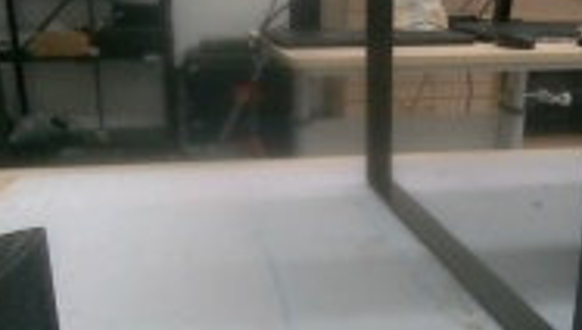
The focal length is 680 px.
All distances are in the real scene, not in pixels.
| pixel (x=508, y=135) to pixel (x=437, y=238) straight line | 4.8 ft. |
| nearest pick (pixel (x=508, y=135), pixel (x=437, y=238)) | Pixel (x=437, y=238). |
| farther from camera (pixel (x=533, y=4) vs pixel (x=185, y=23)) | Pixel (x=185, y=23). |
